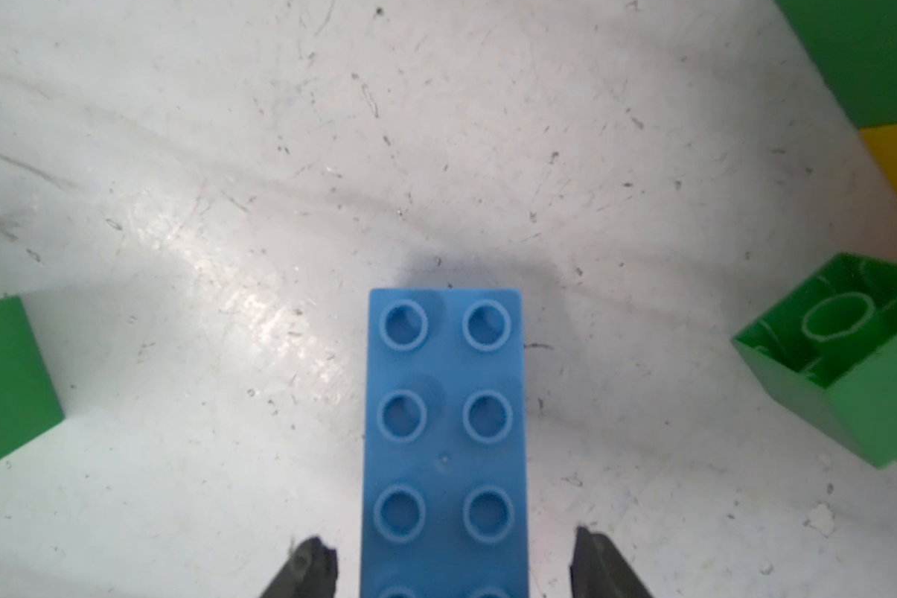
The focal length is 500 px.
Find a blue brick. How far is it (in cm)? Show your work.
Position in the image: (444, 471)
Edge pixels: (364, 472), (526, 473)
Apparent span = √((526 − 364)² + (473 − 472)²) = 162 px
Real span ≈ 3.0 cm
Depth = focal length × real span ÷ apparent span = 500 × 3.0 ÷ 162 = 9.3 cm
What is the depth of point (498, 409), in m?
0.095
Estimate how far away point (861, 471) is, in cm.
12.9
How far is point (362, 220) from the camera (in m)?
0.118
